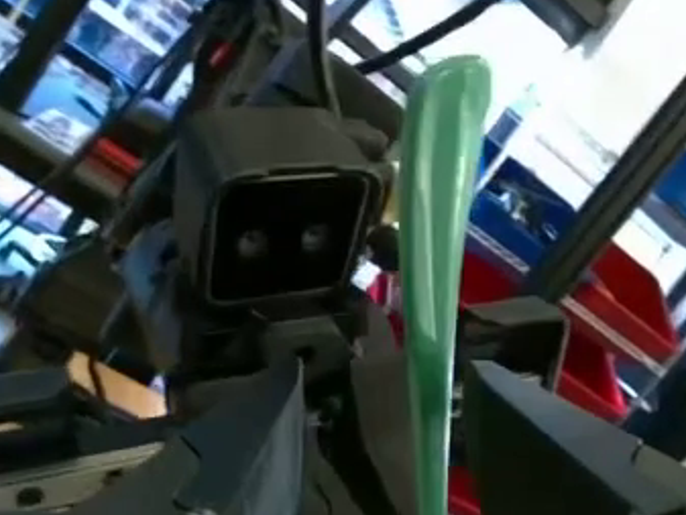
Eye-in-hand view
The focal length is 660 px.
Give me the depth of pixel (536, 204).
About 222.5 centimetres.

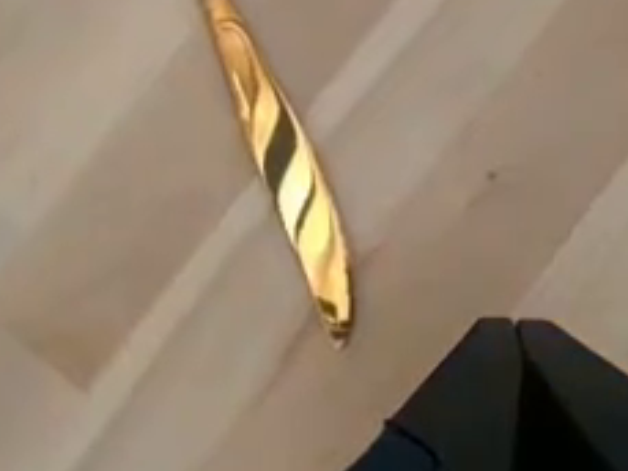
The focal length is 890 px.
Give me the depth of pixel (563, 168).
About 28.6 centimetres.

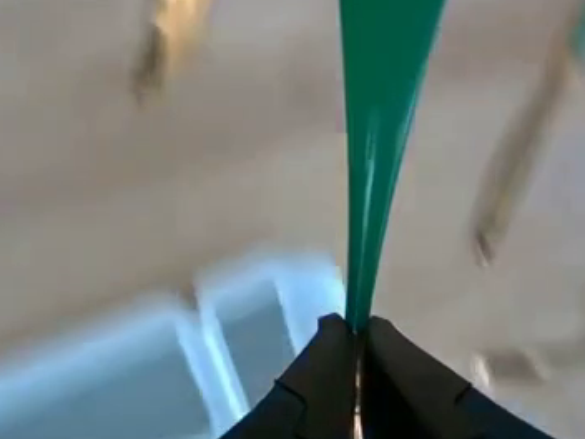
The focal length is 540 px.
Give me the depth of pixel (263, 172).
About 26.0 centimetres.

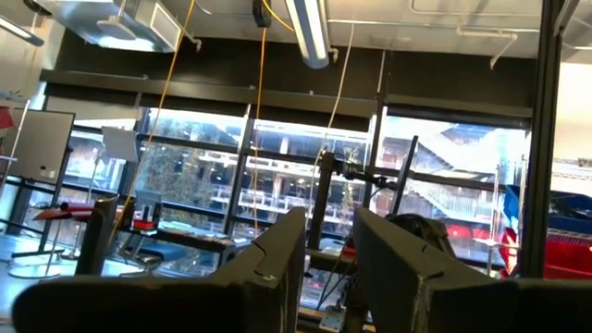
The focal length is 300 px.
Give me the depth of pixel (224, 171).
About 349.6 centimetres.

